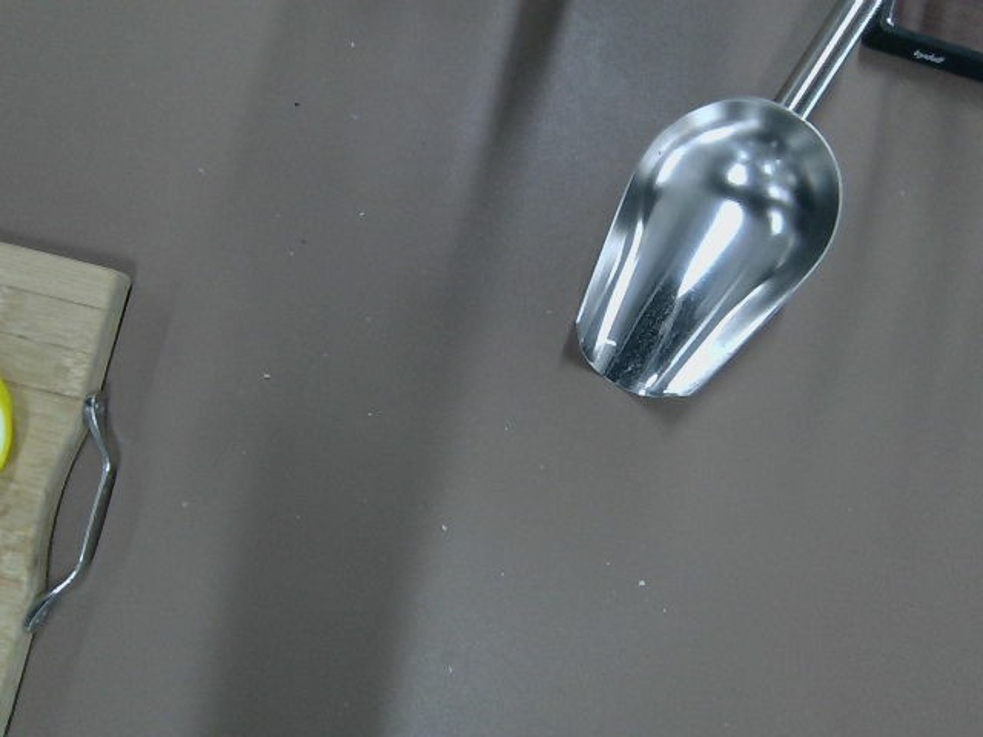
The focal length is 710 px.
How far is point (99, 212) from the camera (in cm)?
36.3
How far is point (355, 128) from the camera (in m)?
0.370
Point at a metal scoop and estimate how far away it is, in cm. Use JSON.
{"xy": [728, 211], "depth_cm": 34.5}
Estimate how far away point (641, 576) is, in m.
0.355
